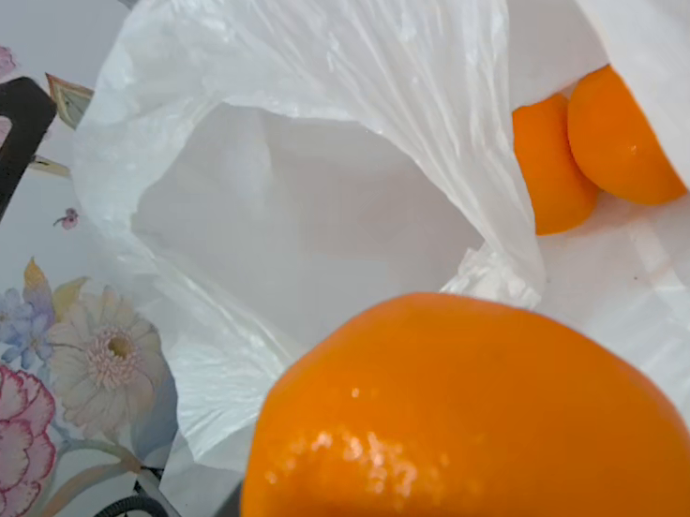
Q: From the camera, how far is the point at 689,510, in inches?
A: Around 3 inches.
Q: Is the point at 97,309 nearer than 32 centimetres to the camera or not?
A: No.
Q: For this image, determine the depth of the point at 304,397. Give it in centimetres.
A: Its depth is about 8 centimetres.
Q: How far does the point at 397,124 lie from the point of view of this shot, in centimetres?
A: About 15 centimetres from the camera.
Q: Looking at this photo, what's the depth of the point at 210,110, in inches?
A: The point at 210,110 sits about 7 inches away.
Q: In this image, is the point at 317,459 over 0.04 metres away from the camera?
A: Yes.
